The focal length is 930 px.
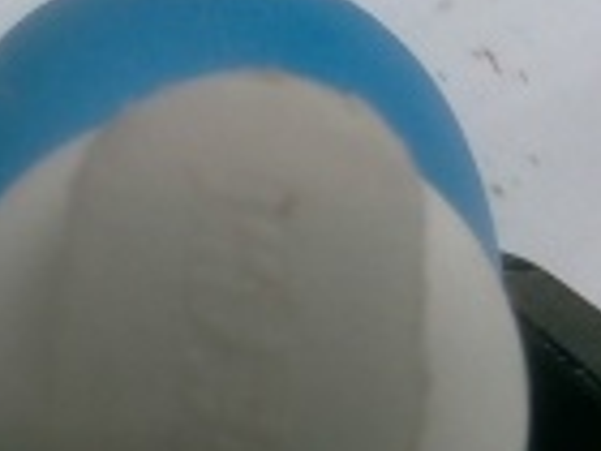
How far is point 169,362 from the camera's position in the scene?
0.213 ft

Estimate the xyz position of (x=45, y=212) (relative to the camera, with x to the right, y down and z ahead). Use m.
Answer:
(-0.018, -0.001, 0.064)

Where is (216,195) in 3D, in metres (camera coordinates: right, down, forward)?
(-0.006, -0.002, 0.065)

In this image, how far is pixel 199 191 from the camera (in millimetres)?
65

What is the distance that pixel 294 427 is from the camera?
0.219 ft

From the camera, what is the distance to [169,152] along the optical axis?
65mm

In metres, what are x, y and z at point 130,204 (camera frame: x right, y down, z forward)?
(-0.012, -0.002, 0.064)

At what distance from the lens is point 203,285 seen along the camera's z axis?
2.57 inches

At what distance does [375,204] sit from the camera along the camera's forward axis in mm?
69

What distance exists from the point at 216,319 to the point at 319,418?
0.010 m

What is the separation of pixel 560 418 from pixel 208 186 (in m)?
0.041

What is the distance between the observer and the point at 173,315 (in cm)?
6.5

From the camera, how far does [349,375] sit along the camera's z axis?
68mm

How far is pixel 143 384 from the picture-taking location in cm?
6.5
